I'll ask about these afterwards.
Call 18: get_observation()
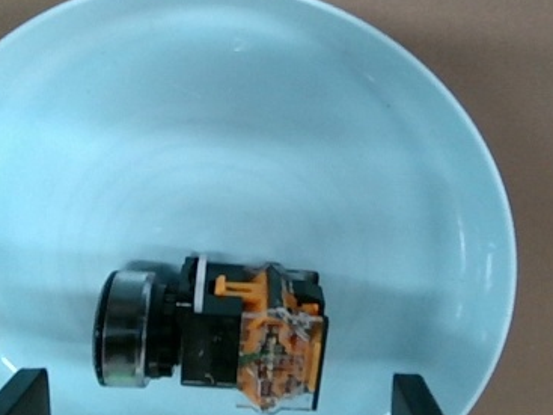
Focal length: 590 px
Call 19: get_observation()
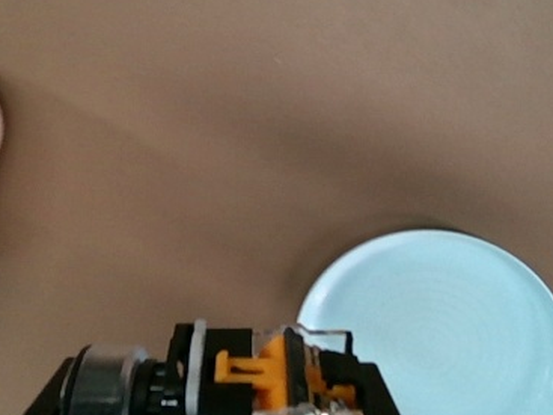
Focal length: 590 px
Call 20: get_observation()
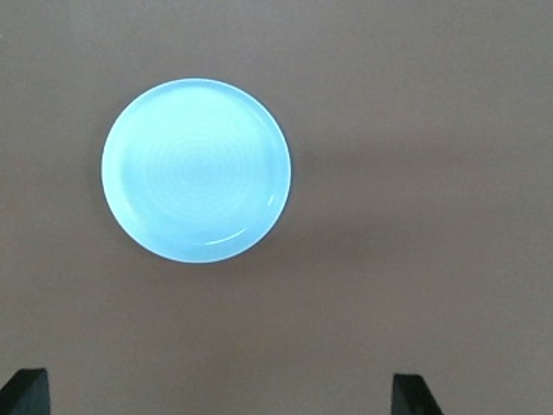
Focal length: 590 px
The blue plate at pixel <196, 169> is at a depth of 58.6 centimetres.
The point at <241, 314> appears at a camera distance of 63.1 centimetres.
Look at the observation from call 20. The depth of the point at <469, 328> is 65.5 centimetres.
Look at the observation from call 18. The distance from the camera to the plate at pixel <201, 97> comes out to 17.3 centimetres.
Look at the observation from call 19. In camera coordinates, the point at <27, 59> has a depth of 42.8 centimetres.
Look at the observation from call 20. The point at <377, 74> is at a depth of 57.6 centimetres.
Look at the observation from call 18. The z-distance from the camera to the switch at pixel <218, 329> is 16.7 centimetres.
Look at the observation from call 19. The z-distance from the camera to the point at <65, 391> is 13.3 centimetres.
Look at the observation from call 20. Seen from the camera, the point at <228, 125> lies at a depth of 57.7 centimetres.
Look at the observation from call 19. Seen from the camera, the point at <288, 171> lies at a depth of 41.3 centimetres.
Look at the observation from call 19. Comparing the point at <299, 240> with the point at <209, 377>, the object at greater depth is the point at <299, 240>.
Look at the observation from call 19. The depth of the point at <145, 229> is 44.4 centimetres.
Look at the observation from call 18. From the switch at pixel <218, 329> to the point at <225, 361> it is 1.0 centimetres.
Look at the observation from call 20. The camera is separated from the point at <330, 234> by 61.5 centimetres.
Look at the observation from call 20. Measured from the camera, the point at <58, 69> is 55.2 centimetres away.
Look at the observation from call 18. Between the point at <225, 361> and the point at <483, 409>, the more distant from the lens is the point at <483, 409>.
